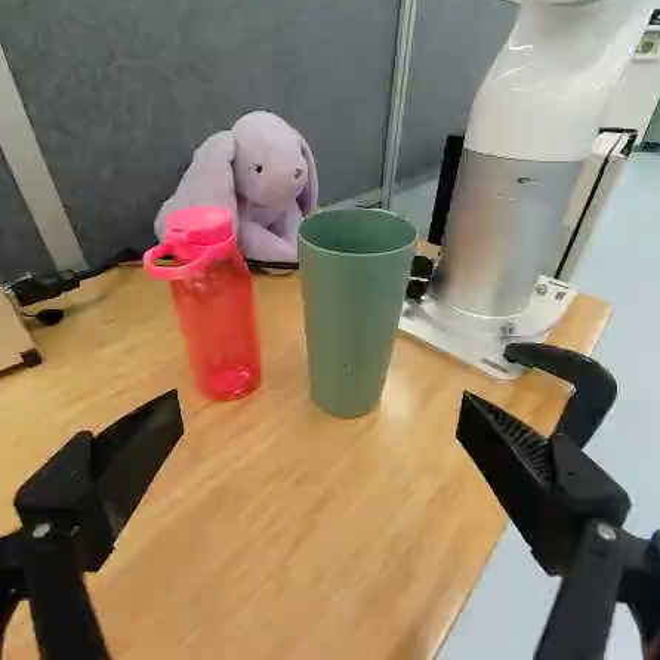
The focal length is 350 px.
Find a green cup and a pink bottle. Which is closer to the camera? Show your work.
Green cup: at (342, 364), depth ≈ 27.6 cm
Pink bottle: at (197, 256), depth ≈ 25.1 cm
Depths: 25.1 < 27.6
Answer: pink bottle
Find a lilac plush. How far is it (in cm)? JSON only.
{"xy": [253, 170], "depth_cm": 44.5}
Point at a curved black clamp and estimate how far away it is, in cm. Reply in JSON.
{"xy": [595, 386], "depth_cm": 32.5}
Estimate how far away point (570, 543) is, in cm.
10.3
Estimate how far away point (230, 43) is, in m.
0.57
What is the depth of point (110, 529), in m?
0.12
